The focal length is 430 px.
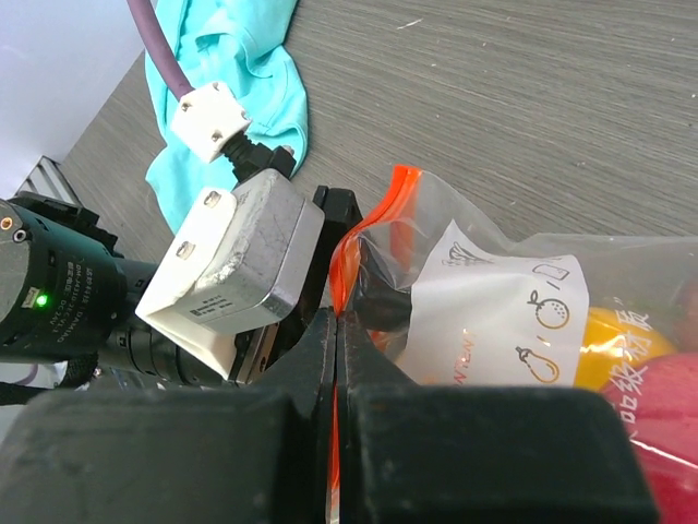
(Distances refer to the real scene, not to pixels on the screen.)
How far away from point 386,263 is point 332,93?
12.06 inches

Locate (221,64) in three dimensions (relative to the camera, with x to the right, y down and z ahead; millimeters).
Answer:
(-134, -223, 469)

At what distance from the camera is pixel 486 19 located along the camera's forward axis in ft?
1.159

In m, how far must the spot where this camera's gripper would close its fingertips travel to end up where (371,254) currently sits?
0.025

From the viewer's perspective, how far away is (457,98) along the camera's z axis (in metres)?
0.342

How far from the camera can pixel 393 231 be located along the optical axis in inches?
6.39

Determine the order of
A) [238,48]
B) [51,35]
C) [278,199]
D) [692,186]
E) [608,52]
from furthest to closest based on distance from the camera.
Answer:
1. [51,35]
2. [238,48]
3. [608,52]
4. [692,186]
5. [278,199]

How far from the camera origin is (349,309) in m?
0.138

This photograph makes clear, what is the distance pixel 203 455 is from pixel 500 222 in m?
0.290

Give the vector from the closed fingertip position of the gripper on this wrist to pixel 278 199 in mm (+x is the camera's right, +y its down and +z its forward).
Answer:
(-16, -37, -25)

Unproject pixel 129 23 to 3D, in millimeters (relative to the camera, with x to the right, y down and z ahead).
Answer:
(-333, -379, 660)

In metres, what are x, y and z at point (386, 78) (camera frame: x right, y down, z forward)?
(0.039, -0.170, 0.385)

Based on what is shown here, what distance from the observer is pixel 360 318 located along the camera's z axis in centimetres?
14.5

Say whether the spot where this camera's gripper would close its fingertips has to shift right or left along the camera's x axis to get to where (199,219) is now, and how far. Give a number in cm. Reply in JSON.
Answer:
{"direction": "left", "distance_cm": 4.1}

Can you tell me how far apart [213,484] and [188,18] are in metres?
0.698

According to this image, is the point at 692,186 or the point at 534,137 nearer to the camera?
the point at 692,186

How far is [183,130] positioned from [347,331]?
84 mm

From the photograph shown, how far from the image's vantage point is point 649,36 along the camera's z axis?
11.20 inches

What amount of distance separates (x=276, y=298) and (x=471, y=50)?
32.0cm

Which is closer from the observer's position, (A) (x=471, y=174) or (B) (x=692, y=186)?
(B) (x=692, y=186)

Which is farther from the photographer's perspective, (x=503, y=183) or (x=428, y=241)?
(x=503, y=183)

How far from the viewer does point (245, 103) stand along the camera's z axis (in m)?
0.446

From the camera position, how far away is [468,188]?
31.2 cm

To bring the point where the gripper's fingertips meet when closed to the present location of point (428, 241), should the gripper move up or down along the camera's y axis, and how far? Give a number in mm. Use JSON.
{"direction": "up", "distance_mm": 28}

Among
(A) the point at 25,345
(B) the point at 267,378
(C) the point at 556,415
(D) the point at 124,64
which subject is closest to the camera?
(C) the point at 556,415

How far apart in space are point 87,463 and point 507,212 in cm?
29.7

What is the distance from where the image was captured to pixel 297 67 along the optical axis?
1.481 ft
